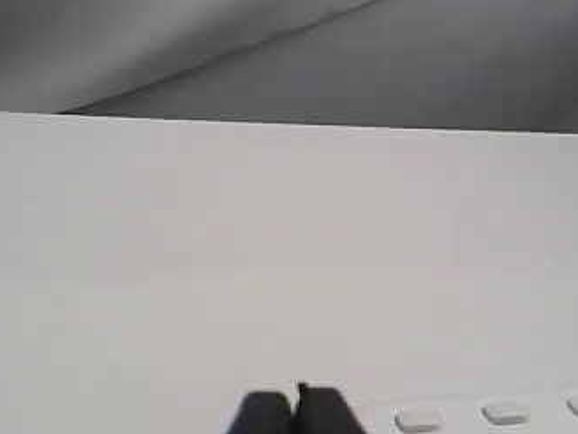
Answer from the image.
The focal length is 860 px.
the spot at <420, 23> distance from the spot at <194, 417> (centimeters):
78.7
lens-to-spot at <194, 417> distance (centimeters):
39.7
nearer to lens (the spot at <140, 90> / the spot at <362, 397>):
spot at <362, 397>
